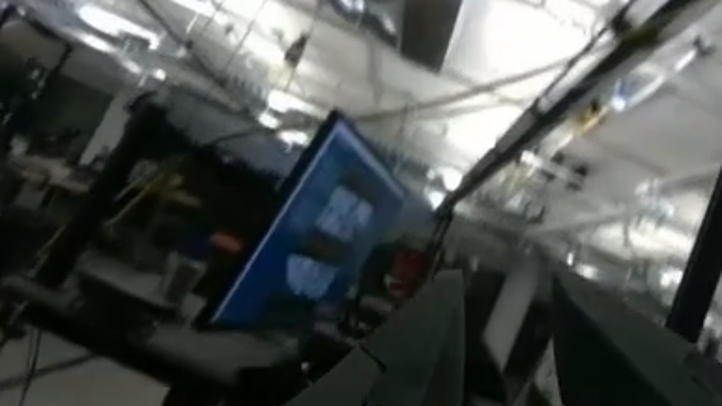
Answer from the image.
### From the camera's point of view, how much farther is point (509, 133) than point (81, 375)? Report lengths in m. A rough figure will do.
1.0 m

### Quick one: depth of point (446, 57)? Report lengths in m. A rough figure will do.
4.1 m

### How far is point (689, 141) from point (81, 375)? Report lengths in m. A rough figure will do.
3.8 m

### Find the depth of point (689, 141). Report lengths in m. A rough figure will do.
3.6 m

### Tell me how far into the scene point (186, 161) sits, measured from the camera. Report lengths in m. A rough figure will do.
1.3 m

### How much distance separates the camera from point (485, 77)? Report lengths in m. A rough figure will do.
4.2 m

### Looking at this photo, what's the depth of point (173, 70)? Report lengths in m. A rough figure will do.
5.1 m

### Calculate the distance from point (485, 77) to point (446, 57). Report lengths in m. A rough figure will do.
0.3 m

